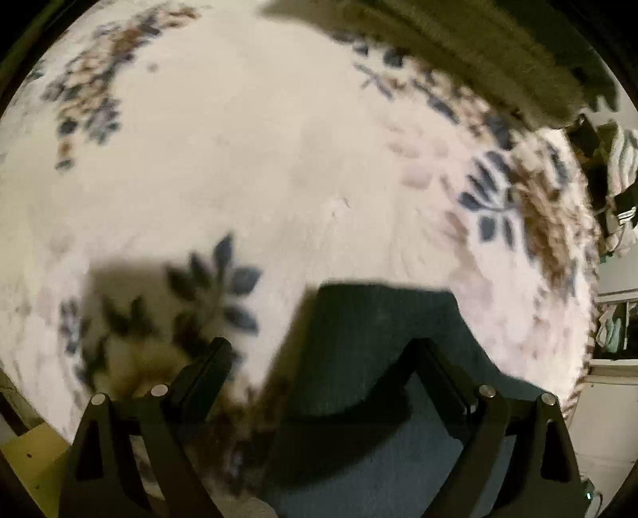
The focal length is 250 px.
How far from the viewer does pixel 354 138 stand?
0.124 meters

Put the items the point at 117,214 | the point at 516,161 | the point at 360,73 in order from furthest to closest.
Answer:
the point at 516,161 > the point at 360,73 > the point at 117,214

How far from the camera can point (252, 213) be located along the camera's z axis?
4.55 inches

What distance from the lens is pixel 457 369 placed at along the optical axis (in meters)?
0.079

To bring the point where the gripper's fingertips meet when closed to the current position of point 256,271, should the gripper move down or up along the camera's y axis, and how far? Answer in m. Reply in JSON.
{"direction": "up", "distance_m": 0.035}

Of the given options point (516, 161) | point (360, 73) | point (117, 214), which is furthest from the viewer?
point (516, 161)

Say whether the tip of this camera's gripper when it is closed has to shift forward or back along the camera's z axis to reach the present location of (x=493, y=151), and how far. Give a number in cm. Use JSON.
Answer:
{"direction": "forward", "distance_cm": 3.2}

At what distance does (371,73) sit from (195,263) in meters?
0.175

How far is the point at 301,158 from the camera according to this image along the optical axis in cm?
11.8

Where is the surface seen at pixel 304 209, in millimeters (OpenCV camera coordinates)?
(-8, -31, 119)

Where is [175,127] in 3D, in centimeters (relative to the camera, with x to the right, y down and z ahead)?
(-8.3, -8.2, 10.4)

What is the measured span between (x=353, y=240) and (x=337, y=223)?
12 mm

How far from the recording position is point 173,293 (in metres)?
0.113

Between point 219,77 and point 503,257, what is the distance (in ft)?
0.778

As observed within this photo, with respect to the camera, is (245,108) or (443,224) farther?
(443,224)

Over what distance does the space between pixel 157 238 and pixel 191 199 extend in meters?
0.028

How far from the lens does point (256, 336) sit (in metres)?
0.122

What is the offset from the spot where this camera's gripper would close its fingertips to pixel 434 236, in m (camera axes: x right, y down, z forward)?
(0.067, -0.055, 0.000)

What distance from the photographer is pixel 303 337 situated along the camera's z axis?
126mm

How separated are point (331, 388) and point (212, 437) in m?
0.093

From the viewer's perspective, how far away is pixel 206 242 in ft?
0.372

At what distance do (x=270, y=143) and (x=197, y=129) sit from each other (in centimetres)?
4.5

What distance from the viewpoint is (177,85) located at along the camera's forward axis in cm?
10.2

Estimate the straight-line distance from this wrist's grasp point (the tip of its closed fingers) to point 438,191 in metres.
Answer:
0.112

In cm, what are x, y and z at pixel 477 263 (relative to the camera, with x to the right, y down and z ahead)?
(10.5, -0.5, 14.0)

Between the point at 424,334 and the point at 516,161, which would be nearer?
the point at 424,334

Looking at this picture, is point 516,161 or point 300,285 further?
point 516,161
